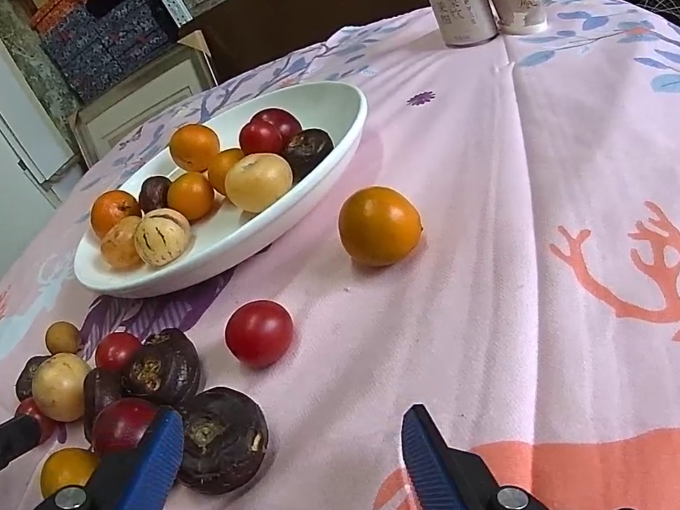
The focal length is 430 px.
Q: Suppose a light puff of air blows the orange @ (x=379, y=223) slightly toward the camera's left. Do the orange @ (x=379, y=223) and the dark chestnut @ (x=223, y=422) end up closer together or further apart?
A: closer together
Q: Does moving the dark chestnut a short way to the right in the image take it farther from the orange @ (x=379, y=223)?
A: no
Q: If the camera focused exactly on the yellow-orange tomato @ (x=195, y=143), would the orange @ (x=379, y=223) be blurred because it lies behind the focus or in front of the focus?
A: in front of the focus
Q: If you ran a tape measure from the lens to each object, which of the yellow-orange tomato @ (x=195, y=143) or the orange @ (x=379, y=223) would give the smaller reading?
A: the orange
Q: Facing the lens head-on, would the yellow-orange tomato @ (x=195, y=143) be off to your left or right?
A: right
